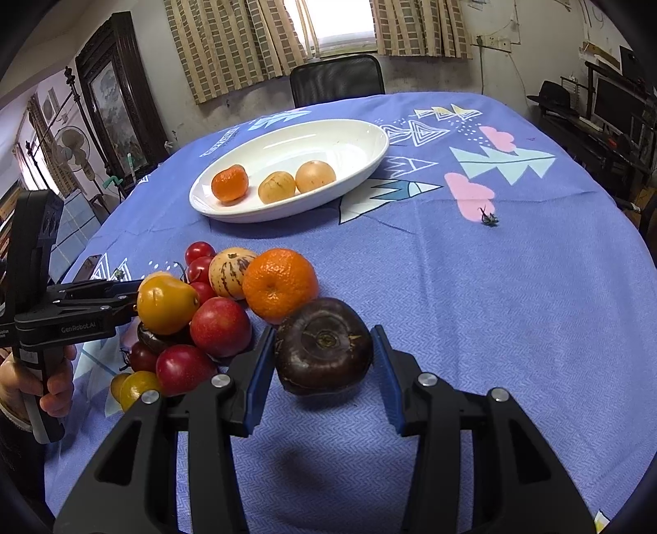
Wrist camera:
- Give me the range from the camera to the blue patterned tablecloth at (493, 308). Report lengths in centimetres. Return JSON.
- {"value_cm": 13}
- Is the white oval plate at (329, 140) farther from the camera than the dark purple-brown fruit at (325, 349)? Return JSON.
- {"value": true}
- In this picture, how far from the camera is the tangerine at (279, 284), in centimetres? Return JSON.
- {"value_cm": 14}
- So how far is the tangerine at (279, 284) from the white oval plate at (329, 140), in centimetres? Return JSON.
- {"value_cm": 29}
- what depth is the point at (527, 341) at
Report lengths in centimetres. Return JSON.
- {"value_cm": 11}
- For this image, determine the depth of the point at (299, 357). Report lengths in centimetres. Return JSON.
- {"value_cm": 10}
